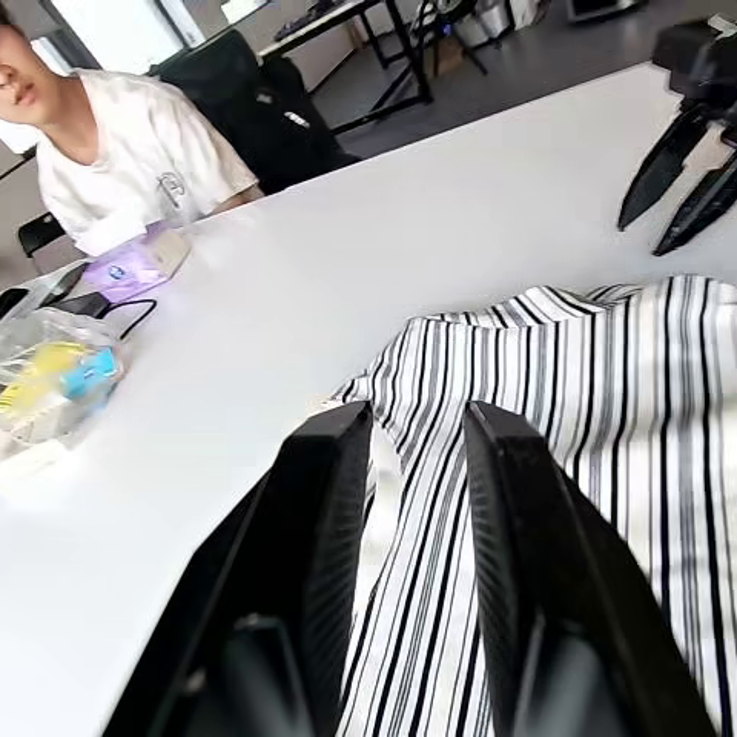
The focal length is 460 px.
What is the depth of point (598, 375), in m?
0.265
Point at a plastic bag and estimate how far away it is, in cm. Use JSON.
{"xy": [20, 380], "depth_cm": 48.5}
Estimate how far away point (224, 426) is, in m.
0.384
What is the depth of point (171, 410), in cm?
43.6
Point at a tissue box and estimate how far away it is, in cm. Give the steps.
Position in the image: (143, 261)
Endpoints: (98, 289), (182, 238)
Apparent size = √((182 − 98)² + (289 − 238)²) = 98 px
True size ≈ 14.6 cm
Depth = focal length × true size / apparent size = 460 × 14.6 / 98 = 68.5 cm
